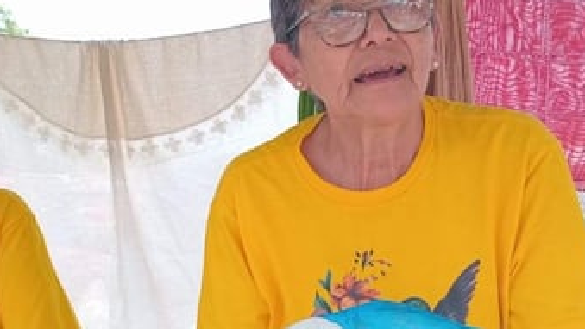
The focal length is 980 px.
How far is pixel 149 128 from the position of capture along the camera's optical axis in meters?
3.77

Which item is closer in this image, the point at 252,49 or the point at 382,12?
the point at 382,12

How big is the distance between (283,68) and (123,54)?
92.4 inches

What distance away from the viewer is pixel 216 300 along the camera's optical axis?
1.45 meters

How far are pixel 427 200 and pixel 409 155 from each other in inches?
3.2

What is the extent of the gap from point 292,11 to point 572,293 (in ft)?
1.81

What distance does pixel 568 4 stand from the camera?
3362mm

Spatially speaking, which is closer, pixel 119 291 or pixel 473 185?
pixel 473 185

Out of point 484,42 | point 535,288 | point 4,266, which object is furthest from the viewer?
point 484,42

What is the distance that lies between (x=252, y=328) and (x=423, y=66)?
0.45 m

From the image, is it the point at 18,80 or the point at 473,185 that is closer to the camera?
the point at 473,185

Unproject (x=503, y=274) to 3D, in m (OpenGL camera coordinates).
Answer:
(0.29, -0.16, -1.38)

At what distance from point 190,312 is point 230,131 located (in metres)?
0.74

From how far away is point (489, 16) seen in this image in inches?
132

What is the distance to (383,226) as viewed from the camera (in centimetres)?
138

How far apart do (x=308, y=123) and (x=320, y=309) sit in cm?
32

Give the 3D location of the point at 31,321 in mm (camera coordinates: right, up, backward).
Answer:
(-501, -301, -1840)

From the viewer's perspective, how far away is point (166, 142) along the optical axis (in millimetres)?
3762

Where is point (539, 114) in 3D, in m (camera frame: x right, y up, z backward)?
(0.84, 0.17, -3.41)

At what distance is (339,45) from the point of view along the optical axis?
1.36 metres

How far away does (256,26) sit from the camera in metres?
3.62

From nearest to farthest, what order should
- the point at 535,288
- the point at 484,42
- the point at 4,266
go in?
1. the point at 535,288
2. the point at 4,266
3. the point at 484,42

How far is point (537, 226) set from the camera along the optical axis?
1.35 meters
